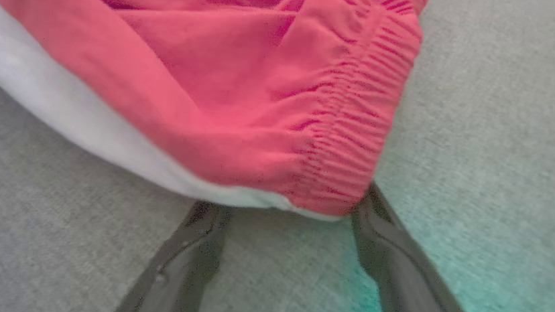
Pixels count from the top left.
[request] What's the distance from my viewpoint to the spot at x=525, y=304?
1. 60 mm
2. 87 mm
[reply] 2
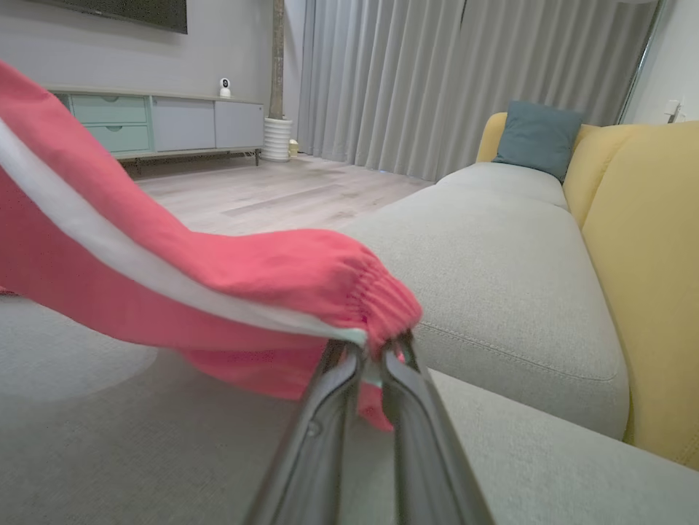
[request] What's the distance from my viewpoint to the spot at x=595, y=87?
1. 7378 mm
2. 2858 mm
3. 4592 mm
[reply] 2
